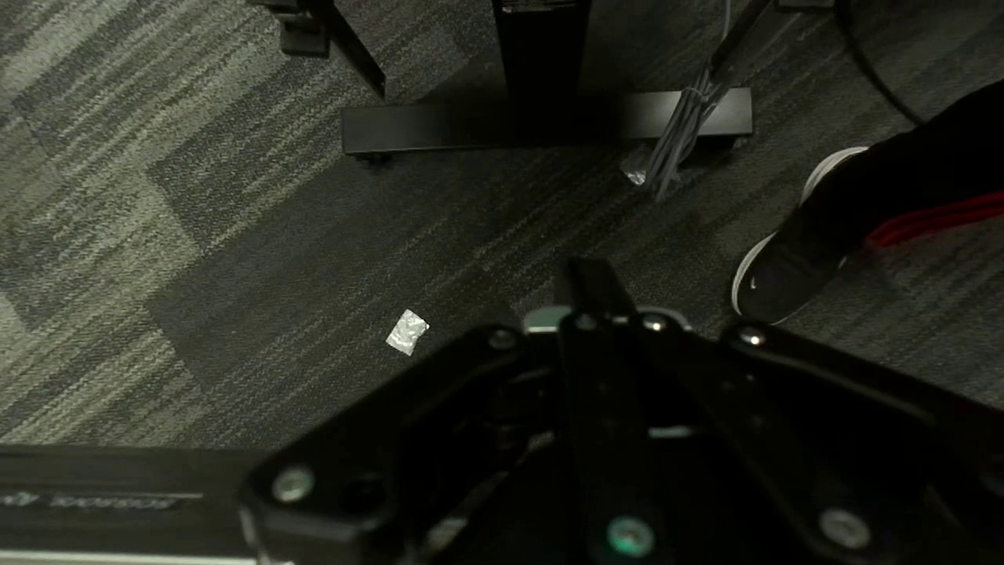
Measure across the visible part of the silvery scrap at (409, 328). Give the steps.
Real size ≈ 6.7 cm
Edges: (396, 349), (418, 316)
Size in pixels = √((418 - 396)² + (349 - 316)²) = 40 px
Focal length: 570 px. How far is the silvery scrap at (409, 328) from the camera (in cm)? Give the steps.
Distance = focal length · real size / size in pixels = 570 · 6.7 / 40 = 95.5 cm
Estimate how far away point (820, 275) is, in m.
0.850
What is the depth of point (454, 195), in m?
0.944
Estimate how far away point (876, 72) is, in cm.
89.5
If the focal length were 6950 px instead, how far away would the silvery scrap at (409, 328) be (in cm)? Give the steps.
Distance = focal length · real size / size in pixels = 6950 · 6.7 / 40 = 1164.1 cm
